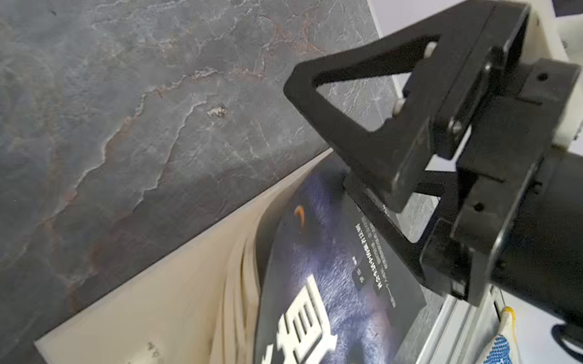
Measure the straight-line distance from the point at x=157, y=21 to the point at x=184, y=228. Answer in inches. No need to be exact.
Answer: Looks like 4 inches.
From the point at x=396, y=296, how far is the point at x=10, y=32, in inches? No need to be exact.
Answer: Roughly 10 inches in a straight line.
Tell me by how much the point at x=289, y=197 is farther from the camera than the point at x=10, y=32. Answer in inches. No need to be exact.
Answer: Depth difference is 2 inches.
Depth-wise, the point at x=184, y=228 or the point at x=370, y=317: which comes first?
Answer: The point at x=184, y=228, it seems.
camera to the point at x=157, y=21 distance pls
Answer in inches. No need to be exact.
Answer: 7 inches.
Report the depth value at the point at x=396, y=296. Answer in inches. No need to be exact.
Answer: The depth is 10 inches.
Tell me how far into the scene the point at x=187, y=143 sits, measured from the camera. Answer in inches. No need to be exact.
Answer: Around 7 inches.
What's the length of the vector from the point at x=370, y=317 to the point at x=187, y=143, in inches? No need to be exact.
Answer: Best guess: 6 inches.
